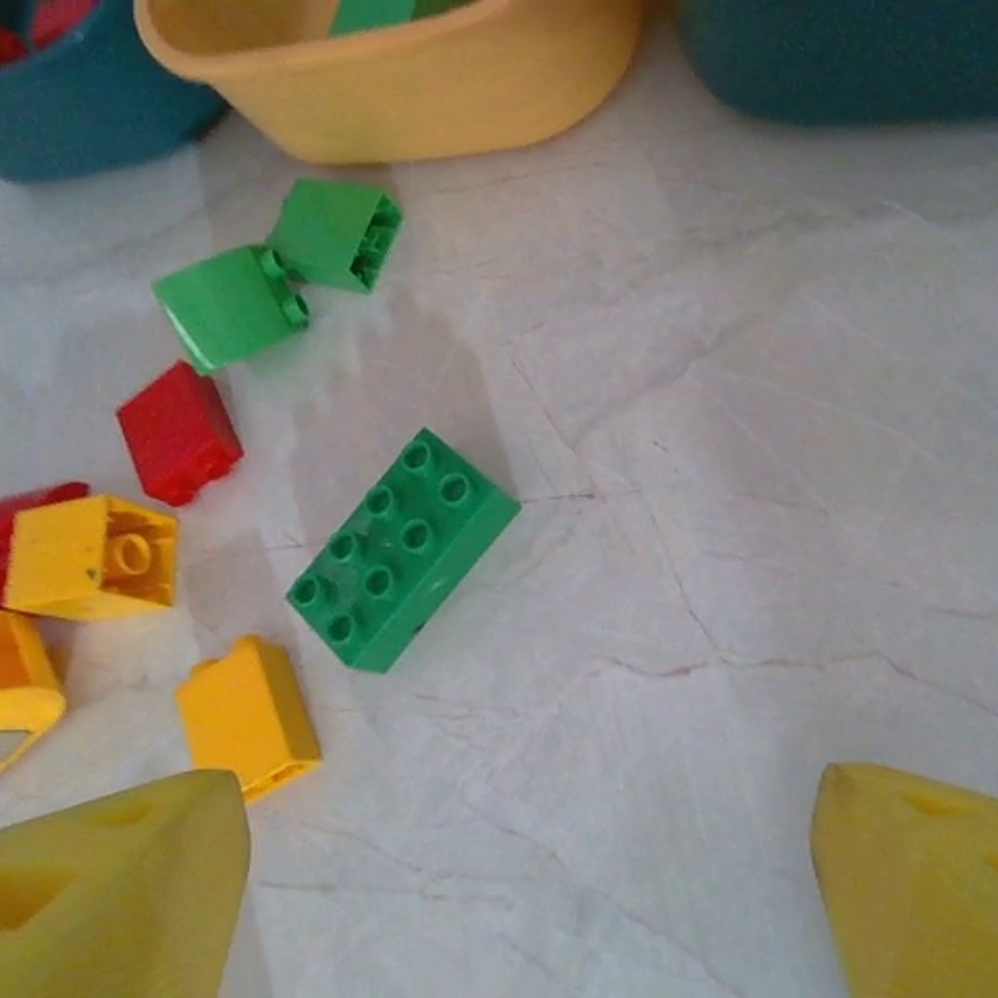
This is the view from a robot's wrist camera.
Operator: How far should the yellow lego located at 96,556 move left/right, up/down and forward/back, in the camera's frame, to reach where the green lego located at 433,510 is? Measure in cm.
Robot: right 10.4, up 1.4 and back 2.3
Operator: Would you say the green lego located at 433,510 is narrower than 4.6cm? Reply YES or NO.
Robot: YES.
